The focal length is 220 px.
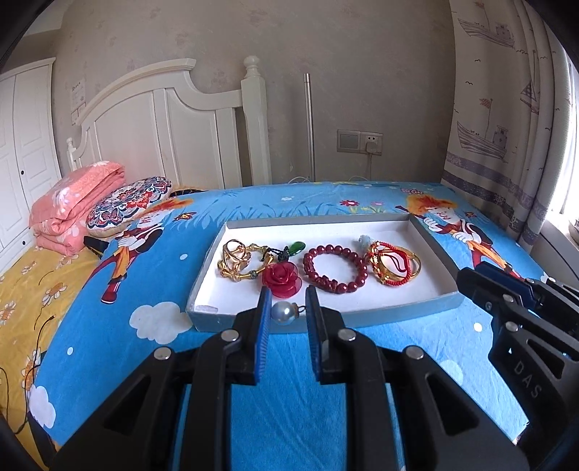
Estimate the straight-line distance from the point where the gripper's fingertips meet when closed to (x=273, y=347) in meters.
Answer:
0.089

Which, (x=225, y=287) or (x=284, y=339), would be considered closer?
(x=284, y=339)

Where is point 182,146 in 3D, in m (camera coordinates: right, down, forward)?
(-0.467, -0.408, 0.848)

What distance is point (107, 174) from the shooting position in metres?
0.838

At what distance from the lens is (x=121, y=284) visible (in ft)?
0.858

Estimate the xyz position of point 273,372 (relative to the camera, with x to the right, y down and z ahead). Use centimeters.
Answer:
(-1.3, 11.5, 16.6)

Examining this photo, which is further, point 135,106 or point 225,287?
point 135,106

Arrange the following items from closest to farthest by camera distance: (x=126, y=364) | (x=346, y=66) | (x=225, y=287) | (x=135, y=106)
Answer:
1. (x=126, y=364)
2. (x=225, y=287)
3. (x=346, y=66)
4. (x=135, y=106)

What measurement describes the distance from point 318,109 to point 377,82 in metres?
0.262

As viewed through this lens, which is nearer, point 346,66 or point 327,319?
point 327,319

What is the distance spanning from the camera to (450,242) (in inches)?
11.89

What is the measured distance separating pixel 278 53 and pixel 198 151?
0.530 meters

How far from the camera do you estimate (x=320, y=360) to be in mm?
66

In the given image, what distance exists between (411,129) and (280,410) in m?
0.929

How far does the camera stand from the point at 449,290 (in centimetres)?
21.4

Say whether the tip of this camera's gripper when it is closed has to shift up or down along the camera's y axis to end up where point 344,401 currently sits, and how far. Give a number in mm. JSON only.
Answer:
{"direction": "down", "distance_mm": 94}

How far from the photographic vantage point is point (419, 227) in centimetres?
29.5

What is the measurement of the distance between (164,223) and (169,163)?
665mm

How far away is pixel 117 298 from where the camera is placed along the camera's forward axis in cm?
23.7

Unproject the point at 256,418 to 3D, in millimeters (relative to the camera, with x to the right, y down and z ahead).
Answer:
(-25, 139, 130)

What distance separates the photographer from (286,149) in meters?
0.841

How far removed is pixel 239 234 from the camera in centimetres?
32.5

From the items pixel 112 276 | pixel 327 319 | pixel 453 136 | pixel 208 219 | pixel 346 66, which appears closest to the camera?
pixel 327 319

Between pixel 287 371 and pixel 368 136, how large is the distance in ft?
2.730

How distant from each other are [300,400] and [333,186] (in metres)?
0.456

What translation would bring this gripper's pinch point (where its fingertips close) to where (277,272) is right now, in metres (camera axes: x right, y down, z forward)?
(-0.012, 0.002, 0.109)

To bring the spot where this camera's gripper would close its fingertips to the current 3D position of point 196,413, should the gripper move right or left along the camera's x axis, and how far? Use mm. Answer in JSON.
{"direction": "left", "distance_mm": 22}
